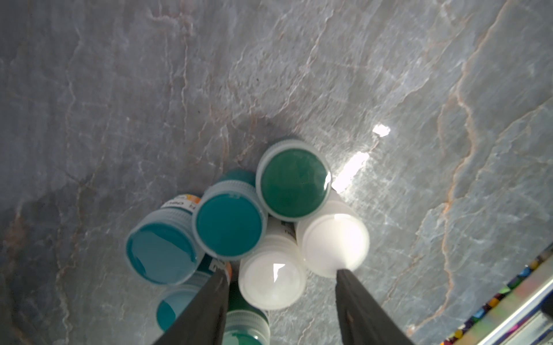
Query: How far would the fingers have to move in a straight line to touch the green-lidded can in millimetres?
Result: 49
